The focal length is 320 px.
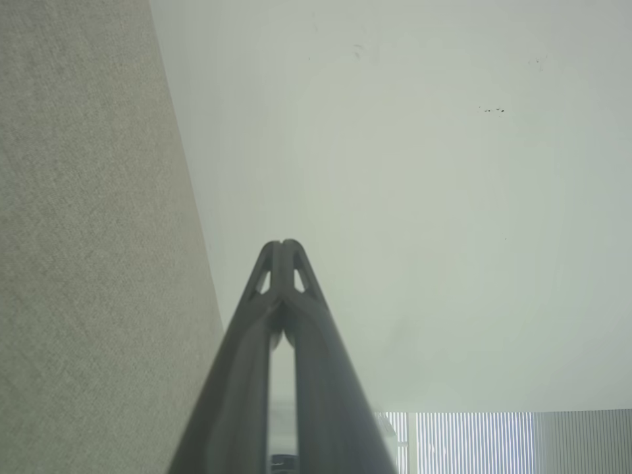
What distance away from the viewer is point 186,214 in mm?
338

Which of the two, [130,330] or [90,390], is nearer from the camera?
[90,390]

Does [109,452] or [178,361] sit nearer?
[109,452]

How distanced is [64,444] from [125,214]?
0.146m

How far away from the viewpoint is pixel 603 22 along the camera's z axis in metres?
0.464

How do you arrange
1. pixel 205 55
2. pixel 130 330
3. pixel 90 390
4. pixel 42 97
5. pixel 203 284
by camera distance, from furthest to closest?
pixel 205 55 → pixel 203 284 → pixel 130 330 → pixel 90 390 → pixel 42 97

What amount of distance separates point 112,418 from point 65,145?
186 mm

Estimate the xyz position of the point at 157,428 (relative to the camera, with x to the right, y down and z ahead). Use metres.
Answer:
(-0.143, 0.174, 0.284)

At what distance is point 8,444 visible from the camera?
13.9 cm

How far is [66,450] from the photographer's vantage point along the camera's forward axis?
177 mm

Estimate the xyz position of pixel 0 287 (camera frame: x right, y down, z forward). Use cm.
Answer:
(-14.2, 2.3, 13.2)

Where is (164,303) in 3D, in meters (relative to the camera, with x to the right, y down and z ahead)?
(-0.140, 0.061, 0.290)

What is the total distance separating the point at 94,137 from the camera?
0.188 m

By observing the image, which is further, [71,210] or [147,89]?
[147,89]

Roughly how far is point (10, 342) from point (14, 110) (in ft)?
0.355

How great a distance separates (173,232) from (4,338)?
179mm

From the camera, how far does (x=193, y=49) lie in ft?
1.628

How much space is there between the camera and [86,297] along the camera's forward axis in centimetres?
18.7

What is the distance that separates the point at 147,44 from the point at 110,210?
0.150 m

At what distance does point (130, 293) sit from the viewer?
9.23 inches

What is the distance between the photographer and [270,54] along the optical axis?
0.487 meters

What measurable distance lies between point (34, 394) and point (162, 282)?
0.137 metres

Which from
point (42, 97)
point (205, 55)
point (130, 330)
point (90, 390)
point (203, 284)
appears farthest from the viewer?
point (205, 55)
